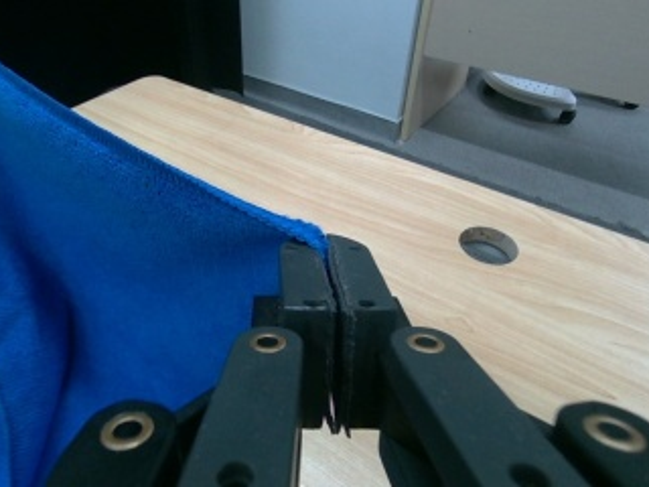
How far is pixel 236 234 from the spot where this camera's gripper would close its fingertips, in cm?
3.5

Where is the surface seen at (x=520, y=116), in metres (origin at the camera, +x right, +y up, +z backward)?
(0.771, 0.504, -1.828)

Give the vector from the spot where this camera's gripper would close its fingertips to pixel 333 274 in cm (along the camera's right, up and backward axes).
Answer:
(0.4, 0.0, 1.8)

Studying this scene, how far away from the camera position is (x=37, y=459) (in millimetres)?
232

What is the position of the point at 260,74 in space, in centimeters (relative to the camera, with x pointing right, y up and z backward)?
(-27.5, 72.2, -185.8)

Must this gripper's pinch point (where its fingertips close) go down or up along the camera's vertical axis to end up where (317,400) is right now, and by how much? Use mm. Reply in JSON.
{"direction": "down", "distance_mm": 22}

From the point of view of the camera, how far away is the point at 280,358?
0.211ft

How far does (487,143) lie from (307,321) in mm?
1748

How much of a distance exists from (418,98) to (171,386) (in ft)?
5.171

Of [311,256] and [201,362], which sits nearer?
[311,256]

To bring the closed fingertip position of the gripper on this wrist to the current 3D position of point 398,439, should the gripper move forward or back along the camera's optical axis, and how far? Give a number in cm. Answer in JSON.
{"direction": "back", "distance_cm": 4.1}

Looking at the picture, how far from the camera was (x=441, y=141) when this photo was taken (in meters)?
1.678

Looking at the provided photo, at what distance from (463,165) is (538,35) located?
0.434m

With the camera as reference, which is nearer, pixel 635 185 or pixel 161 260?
pixel 161 260

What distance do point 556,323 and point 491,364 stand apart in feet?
0.225

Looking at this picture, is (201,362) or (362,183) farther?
(362,183)

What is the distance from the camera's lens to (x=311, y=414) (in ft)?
0.266

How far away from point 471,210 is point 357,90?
4.320 feet

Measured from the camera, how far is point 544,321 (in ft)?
1.138

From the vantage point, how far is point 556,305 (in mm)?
360

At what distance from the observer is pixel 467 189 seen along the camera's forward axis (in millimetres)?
468

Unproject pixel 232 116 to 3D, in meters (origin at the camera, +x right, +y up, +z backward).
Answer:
(-0.121, 0.166, -0.567)

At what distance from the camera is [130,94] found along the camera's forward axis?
60.9 centimetres

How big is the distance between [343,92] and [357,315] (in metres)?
1.715

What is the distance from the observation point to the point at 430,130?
5.664ft

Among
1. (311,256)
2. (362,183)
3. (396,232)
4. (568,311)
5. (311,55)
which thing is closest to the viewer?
(311,256)

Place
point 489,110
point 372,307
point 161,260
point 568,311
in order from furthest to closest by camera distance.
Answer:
point 489,110, point 568,311, point 161,260, point 372,307
